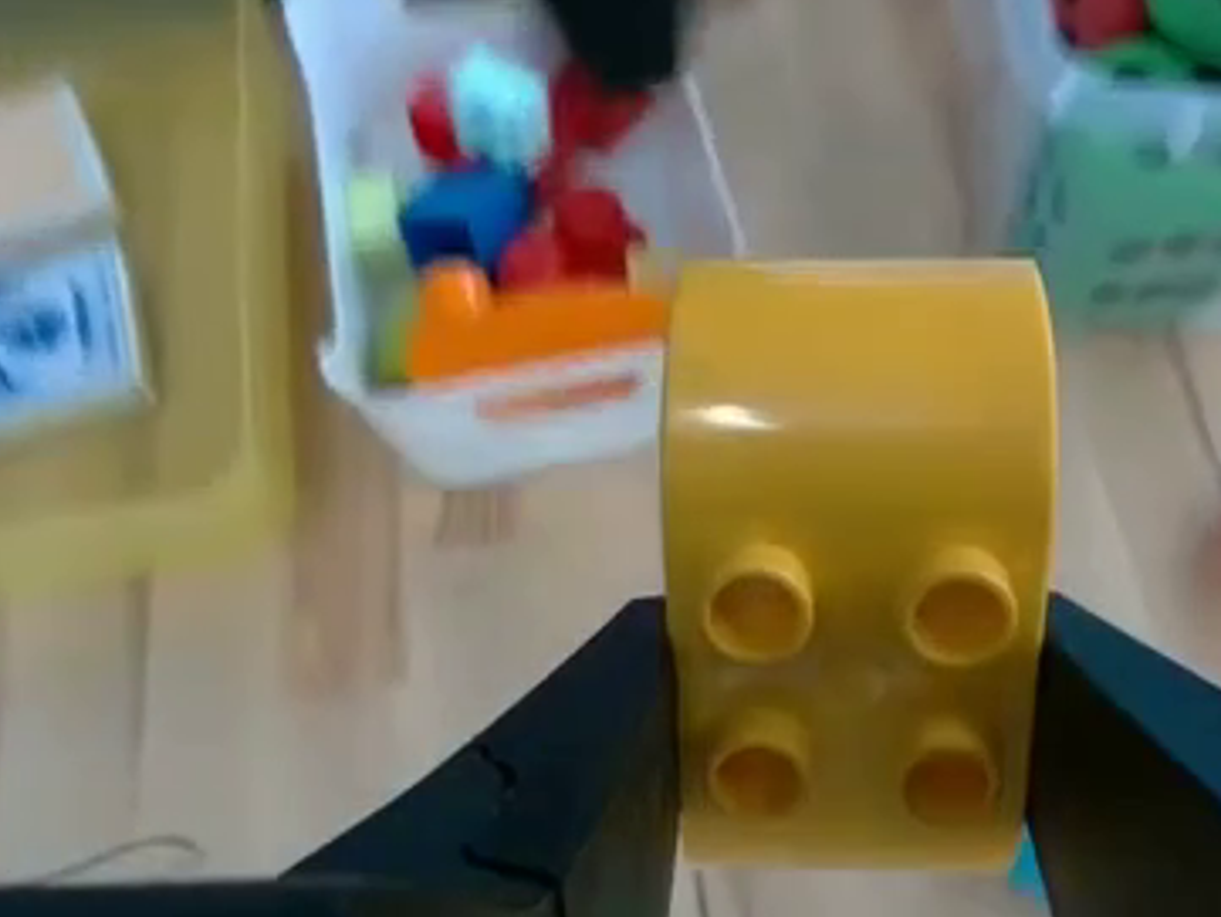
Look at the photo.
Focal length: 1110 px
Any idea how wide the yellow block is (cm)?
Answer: 3.1 cm
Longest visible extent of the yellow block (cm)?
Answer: 5.5 cm
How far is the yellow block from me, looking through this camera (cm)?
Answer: 9.1 cm
